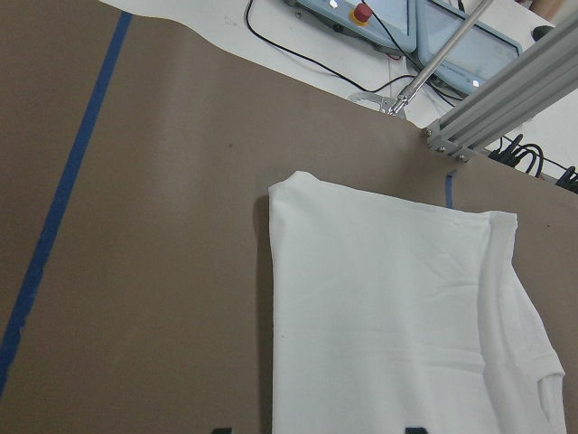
I need the actual distance from the spot at pixel <283, 70> to the spot at pixel <410, 358>, not the on-screen one. Measure in mm.

439 millimeters

Verify: the spot at pixel <283, 70> has smaller depth from the camera than the spot at pixel <410, 358>. Yes or no?

no

what is distance of the spot at pixel <319, 259> to the camera
Measure in mm.

395 millimeters

How much farther off is the spot at pixel <526, 188> than the spot at pixel <181, 125>? Measure in mm.

206 millimeters

